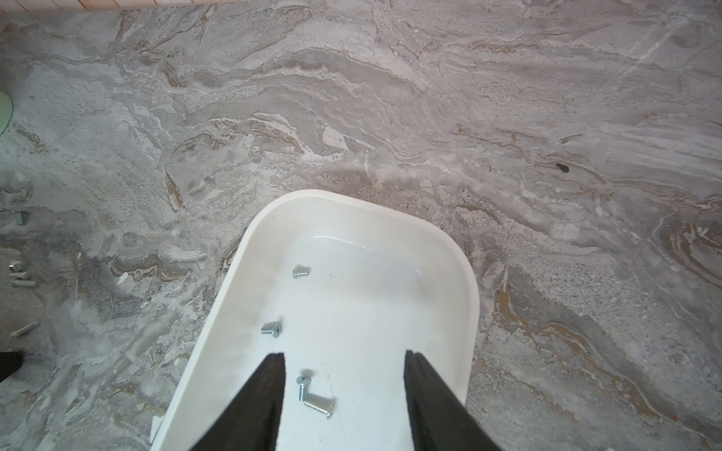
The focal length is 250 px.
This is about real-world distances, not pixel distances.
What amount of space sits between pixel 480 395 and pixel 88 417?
13.35 inches

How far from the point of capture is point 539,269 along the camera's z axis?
22.4 cm

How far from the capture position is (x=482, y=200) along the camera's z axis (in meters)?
0.248

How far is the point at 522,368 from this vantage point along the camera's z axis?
203 mm

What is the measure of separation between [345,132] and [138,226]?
249mm

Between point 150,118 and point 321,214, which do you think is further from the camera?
point 150,118

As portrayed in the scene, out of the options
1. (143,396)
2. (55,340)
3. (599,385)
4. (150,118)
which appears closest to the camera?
(599,385)

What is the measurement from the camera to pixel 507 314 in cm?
21.6

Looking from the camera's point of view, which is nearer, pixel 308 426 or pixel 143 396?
pixel 308 426

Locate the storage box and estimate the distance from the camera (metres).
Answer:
(464, 281), 0.167 metres

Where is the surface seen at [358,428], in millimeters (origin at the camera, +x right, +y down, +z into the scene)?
(10, 153, 200)

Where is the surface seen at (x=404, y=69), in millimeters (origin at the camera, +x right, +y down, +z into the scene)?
(70, -173, 306)

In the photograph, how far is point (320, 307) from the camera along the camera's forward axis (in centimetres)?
22.9

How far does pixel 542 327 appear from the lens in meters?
0.211

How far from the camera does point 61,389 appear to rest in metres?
0.234

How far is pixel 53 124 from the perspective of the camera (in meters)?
0.339

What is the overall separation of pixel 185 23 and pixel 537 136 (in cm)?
49.0

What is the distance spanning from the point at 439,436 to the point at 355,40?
37.9 centimetres
